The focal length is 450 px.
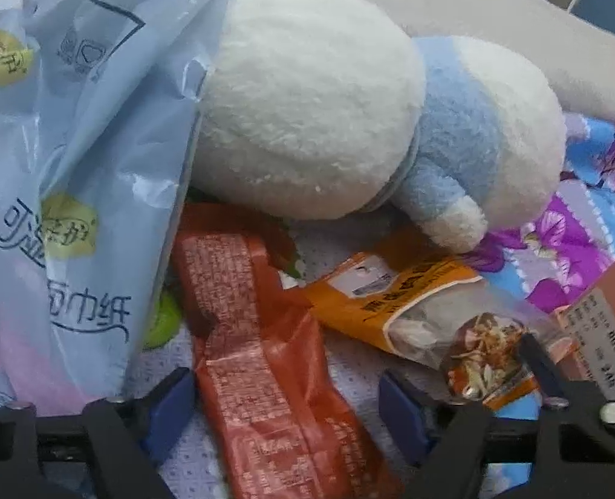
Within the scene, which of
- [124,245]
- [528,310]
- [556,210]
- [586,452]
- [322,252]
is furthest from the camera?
[556,210]

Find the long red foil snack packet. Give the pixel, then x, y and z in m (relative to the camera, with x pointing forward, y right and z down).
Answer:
(271, 377), at (0.144, -0.012, 0.042)

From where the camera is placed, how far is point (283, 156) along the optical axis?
5.51 inches

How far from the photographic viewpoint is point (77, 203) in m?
0.11

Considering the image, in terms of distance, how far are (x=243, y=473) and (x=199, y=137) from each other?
0.332 feet

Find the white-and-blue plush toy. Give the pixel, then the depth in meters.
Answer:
[349, 122], 0.146 meters

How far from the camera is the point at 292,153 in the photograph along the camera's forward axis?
0.14 metres

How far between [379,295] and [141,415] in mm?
107

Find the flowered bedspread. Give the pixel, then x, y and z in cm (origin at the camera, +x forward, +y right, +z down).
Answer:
[591, 231], at (30.5, 22.3, -1.7)

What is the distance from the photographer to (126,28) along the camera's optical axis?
0.11m

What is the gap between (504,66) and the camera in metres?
0.18

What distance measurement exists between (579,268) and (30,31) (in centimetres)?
32.6

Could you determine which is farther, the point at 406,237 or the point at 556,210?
the point at 556,210

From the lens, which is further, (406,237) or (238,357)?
(406,237)

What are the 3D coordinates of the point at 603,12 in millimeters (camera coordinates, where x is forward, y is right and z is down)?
(1263, 1121, -910)

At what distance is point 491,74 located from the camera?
0.17 m

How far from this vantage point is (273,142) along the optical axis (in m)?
0.14

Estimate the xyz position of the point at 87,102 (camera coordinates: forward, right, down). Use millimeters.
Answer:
(105, -57, -40)

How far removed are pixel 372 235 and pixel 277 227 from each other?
52 mm

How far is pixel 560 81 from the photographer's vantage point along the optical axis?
1.275 ft
